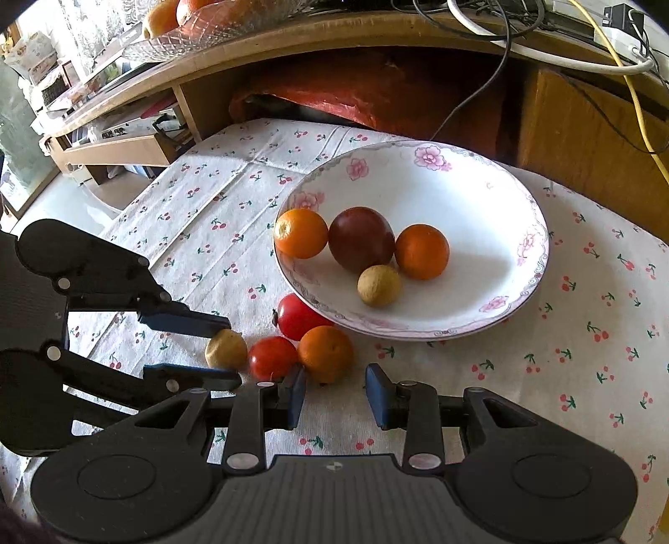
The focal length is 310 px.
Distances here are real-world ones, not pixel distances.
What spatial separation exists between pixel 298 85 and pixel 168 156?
197 mm

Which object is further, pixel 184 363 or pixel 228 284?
pixel 228 284

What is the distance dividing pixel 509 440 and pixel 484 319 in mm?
93

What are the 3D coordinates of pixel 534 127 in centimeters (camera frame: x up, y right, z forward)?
(13.9, 16.6, 19.2)

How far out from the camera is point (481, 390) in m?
0.09

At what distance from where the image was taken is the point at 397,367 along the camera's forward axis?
0.557ft

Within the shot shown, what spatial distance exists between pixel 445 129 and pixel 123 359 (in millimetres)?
397

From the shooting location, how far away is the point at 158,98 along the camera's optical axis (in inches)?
15.49

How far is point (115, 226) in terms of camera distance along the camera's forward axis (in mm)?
297

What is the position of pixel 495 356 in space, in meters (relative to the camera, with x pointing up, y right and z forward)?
(-0.035, 0.092, 0.160)

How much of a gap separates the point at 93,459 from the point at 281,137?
36.8 cm

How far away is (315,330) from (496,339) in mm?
106

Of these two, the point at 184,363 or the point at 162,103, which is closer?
the point at 184,363

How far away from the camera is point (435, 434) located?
0.07 m

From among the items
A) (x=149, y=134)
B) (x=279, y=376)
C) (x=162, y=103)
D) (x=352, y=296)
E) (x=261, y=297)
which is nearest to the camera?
(x=279, y=376)

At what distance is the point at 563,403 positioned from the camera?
13.3 cm

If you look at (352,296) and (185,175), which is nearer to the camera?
(352,296)

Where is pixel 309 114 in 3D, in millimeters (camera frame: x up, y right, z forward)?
(226, -33, 342)

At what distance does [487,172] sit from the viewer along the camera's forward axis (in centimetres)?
20.8

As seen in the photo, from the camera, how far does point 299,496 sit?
47mm

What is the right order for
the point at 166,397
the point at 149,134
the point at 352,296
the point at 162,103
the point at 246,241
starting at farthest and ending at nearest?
the point at 162,103, the point at 149,134, the point at 246,241, the point at 352,296, the point at 166,397

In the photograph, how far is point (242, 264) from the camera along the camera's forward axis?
23.4cm

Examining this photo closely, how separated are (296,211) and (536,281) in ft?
0.47
